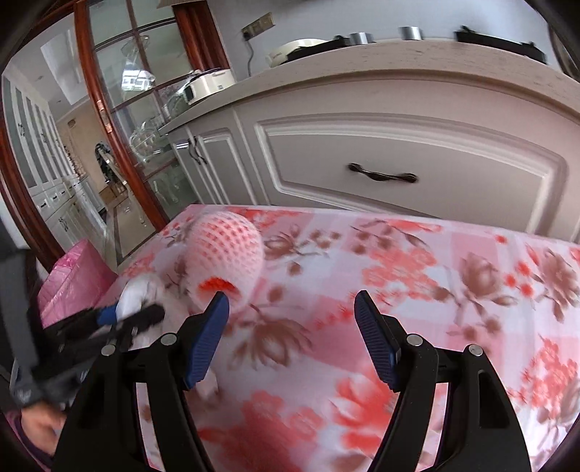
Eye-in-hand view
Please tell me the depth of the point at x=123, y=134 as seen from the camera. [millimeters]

The depth is 909 mm.

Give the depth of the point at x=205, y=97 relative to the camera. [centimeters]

Approximately 90.6 cm.

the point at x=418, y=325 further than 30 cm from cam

no

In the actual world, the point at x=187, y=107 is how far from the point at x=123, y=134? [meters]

0.457 m

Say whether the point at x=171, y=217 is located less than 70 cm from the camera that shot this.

no

